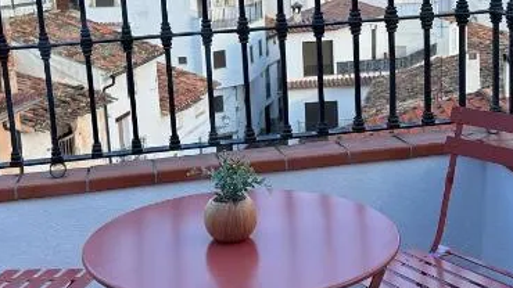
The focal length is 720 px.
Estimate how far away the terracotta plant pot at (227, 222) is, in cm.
180.3
